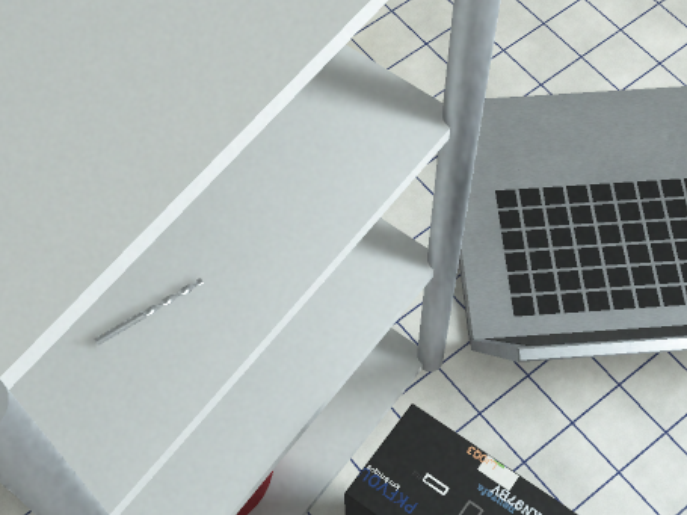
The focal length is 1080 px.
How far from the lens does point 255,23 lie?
37.4cm

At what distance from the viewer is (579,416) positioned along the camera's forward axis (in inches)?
30.82

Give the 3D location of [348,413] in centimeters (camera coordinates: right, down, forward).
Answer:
(0.3, 11.2, 77.8)

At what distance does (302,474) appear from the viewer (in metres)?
0.756

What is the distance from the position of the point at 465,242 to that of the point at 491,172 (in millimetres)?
68

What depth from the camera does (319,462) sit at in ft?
2.494

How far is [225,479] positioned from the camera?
60.3cm

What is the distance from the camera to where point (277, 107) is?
1.194ft

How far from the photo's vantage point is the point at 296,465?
2.492 ft

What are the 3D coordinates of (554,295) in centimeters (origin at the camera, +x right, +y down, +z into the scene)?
(16.0, 2.9, 81.6)

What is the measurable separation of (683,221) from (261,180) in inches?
17.54

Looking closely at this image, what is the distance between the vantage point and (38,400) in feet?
1.537

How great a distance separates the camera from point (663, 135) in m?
0.885

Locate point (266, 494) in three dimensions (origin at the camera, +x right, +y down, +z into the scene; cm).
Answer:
(-5.4, 16.6, 75.0)

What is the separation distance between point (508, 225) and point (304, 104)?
0.343 metres
